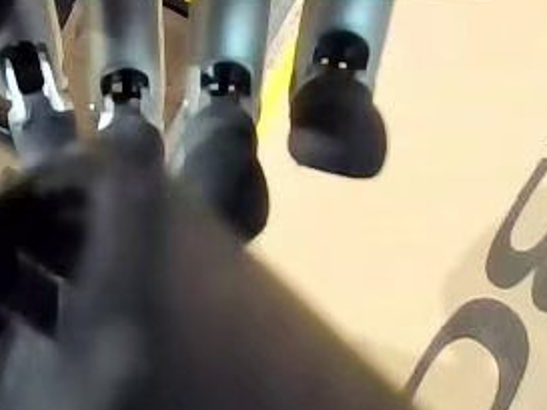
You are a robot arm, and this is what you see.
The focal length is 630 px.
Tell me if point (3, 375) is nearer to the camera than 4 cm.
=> nope
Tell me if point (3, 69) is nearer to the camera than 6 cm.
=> nope
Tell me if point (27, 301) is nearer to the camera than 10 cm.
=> yep
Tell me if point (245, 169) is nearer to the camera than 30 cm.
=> yep
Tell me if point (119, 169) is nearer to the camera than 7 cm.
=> nope
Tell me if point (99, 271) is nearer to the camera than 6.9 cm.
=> nope
